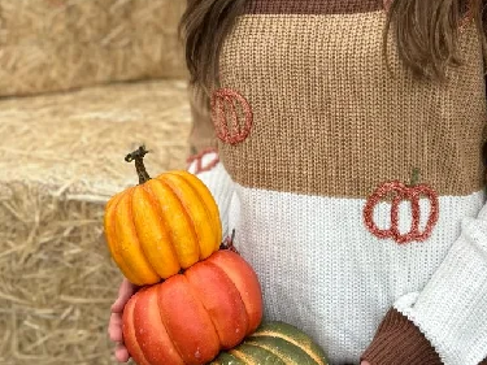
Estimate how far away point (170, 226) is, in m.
1.044
